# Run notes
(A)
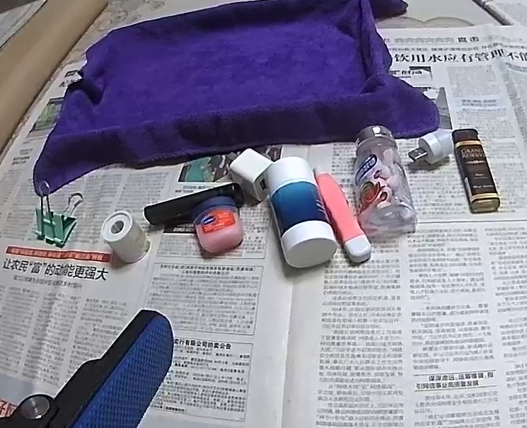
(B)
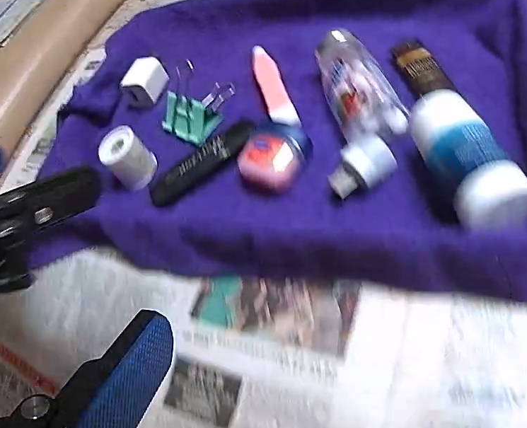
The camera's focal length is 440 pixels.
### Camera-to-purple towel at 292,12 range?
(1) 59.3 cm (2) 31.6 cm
(2)

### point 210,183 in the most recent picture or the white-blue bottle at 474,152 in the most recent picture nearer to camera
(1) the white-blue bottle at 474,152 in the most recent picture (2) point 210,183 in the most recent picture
(1)

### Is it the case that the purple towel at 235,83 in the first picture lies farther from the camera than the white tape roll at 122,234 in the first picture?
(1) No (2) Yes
(2)

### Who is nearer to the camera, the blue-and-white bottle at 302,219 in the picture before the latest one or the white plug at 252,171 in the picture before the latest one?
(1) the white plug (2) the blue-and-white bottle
(2)

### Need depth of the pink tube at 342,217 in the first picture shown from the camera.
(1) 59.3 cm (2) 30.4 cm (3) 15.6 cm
(2)

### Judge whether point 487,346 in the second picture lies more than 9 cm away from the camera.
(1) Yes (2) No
(1)

